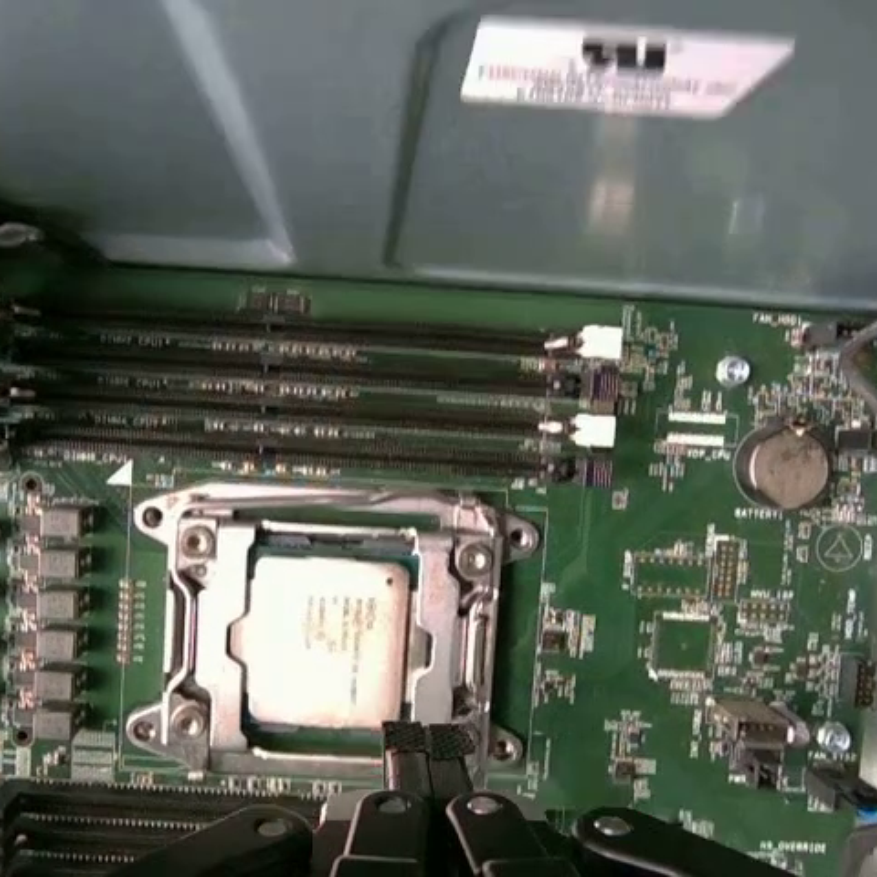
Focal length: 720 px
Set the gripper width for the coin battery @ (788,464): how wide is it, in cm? 2.4 cm
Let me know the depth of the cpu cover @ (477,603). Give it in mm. About 182 mm.
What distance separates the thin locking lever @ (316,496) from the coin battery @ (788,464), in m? My estimate is 0.119 m.
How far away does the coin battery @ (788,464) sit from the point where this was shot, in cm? That's 18.1 cm.
